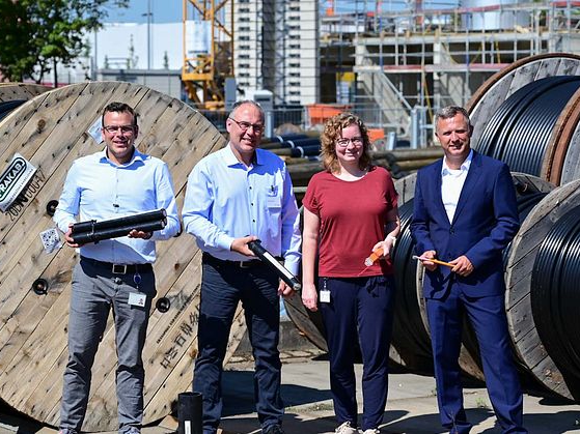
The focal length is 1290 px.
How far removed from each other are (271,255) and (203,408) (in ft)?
3.06

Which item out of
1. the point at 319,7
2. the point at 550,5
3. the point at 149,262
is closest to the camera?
the point at 149,262

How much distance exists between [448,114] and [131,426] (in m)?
2.41

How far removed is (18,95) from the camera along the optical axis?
973cm

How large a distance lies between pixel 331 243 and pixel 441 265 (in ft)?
2.06

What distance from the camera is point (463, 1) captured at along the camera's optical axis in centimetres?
4810

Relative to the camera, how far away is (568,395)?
8821 millimetres

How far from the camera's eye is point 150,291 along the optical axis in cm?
699

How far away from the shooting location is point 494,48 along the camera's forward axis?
46.5 m

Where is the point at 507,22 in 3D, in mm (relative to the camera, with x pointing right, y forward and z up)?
(7825, 46035, 7007)

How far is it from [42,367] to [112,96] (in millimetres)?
1735

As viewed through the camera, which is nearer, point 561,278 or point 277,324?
point 277,324

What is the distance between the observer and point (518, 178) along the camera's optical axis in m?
10.2

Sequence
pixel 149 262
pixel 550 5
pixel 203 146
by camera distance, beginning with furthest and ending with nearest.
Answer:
1. pixel 550 5
2. pixel 203 146
3. pixel 149 262

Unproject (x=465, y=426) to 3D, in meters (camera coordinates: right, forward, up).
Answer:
(0.97, 7.08, -1.16)

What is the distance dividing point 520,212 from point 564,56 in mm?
4806

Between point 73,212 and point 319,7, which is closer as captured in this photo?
point 73,212

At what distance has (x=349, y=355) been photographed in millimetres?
7209

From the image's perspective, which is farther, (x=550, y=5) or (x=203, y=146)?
(x=550, y=5)

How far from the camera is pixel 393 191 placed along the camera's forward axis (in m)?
7.22

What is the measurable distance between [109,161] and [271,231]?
0.96 m

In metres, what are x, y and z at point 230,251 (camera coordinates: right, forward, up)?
(-0.32, 6.96, -0.18)

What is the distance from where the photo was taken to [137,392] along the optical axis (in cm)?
698
